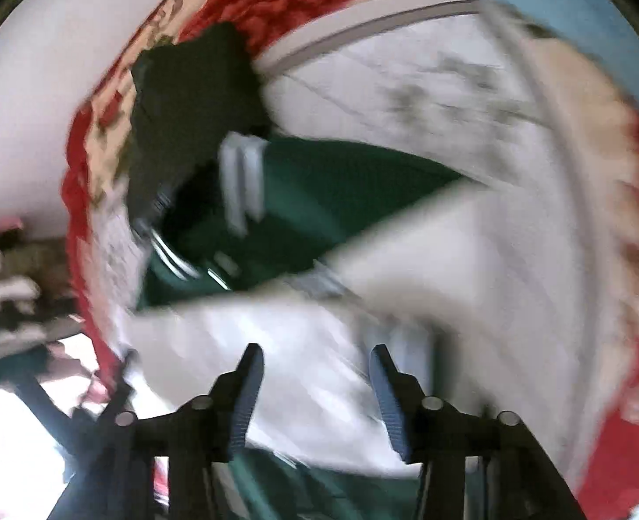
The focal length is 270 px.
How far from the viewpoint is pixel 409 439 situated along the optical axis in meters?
0.060

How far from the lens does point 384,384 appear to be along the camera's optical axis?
87 mm

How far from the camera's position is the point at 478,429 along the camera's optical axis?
0.183 feet

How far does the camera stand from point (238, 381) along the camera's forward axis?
83 mm

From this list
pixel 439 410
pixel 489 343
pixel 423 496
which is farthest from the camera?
pixel 489 343

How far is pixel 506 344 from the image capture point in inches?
6.68

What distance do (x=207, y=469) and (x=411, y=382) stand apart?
7.0 cm

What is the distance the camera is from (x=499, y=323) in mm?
172

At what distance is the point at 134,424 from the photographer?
0.179 feet

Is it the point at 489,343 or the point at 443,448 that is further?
the point at 489,343

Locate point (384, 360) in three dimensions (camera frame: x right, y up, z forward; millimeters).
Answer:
(26, -39, 98)

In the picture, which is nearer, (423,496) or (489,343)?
(423,496)

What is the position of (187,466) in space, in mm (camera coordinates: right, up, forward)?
(-30, -46, 42)

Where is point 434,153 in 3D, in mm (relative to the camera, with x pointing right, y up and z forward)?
(95, 88, 195)

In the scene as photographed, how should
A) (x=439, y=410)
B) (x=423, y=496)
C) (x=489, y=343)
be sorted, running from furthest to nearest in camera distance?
(x=489, y=343), (x=439, y=410), (x=423, y=496)

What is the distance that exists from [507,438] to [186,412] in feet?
0.309

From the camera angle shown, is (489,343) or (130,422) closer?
(130,422)

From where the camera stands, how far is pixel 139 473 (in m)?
0.041

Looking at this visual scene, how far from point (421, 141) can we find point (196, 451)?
240 millimetres

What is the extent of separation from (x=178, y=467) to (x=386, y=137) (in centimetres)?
24.6

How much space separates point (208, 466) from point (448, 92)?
10.88 inches

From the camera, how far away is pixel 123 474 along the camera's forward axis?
3.6 centimetres

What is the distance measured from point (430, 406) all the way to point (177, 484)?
0.071m
